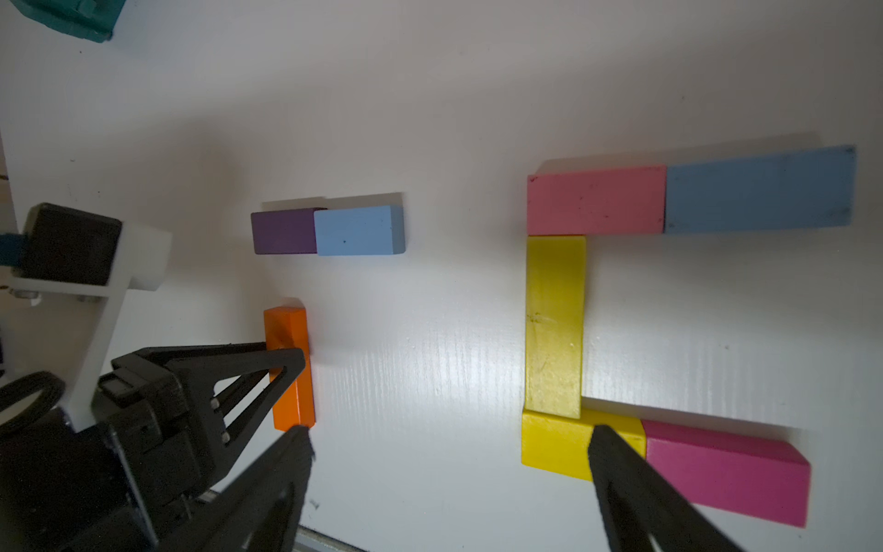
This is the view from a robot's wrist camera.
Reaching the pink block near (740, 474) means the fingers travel 13.5 centimetres right, 5.2 centimetres down and 2.6 centimetres forward.
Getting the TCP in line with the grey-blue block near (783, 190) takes 13.5 centimetres right and 6.0 centimetres up.
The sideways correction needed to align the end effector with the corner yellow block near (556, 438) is 6.0 centimetres right.
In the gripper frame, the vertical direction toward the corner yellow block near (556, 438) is down.
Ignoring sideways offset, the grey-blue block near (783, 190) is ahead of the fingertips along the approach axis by 6.3 centimetres.
